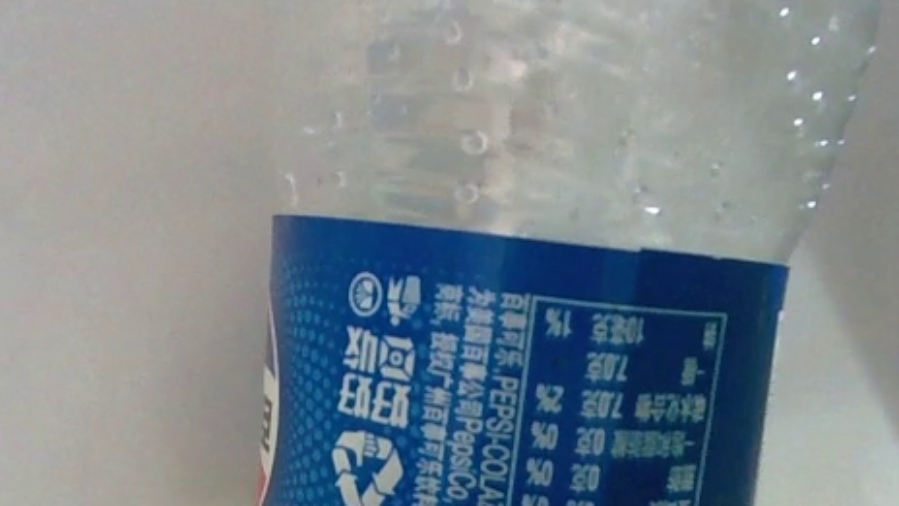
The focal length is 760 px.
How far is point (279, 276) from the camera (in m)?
0.073
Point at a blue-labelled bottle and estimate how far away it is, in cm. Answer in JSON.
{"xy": [564, 92], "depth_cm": 6.9}
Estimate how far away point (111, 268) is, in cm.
10.8
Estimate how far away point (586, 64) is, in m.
0.070
